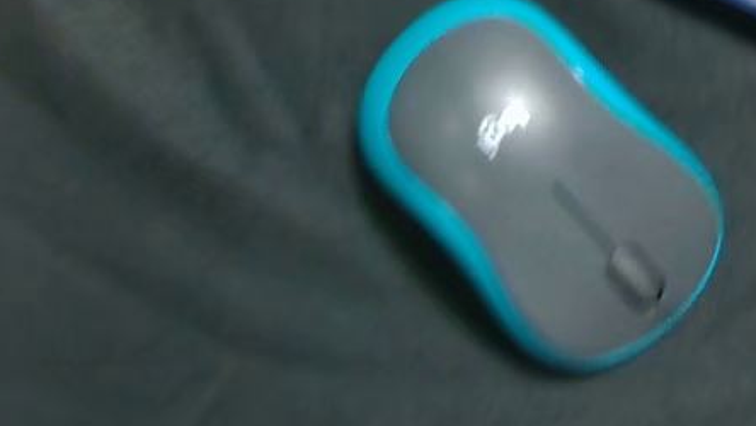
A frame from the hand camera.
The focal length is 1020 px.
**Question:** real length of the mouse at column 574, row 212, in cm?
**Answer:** Roughly 9.5 cm.

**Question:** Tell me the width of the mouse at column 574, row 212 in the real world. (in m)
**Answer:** Probably around 0.056 m.

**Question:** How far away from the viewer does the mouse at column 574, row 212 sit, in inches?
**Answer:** It's about 9.3 in away.

